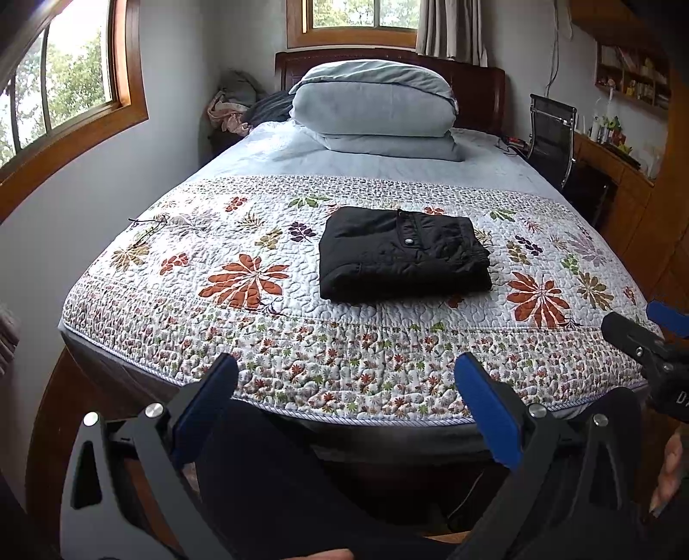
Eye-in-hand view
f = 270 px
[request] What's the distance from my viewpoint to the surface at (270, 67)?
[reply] 1570 millimetres
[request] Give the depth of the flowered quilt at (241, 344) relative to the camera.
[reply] 384 millimetres
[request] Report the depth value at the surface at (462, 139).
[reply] 1358 millimetres
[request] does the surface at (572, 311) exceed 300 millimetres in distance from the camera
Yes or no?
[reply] Yes
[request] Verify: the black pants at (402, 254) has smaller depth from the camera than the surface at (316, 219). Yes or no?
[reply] Yes
